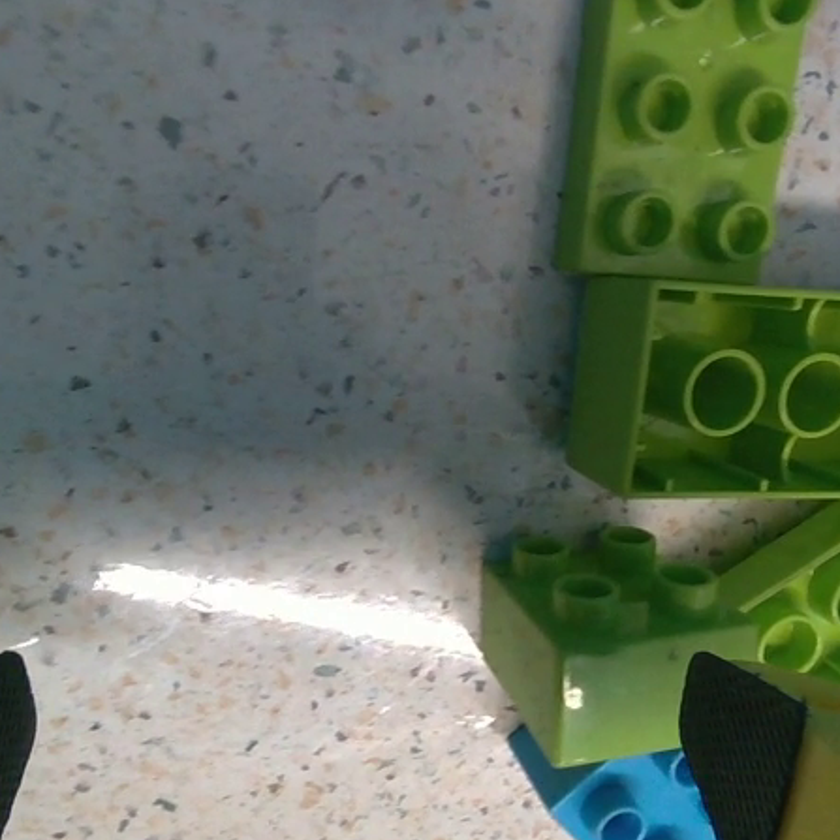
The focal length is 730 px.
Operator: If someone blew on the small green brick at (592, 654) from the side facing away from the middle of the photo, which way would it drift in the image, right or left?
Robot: left
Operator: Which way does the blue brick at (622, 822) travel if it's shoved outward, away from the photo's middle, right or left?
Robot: right
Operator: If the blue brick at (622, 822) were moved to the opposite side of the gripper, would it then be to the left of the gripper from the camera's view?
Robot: yes
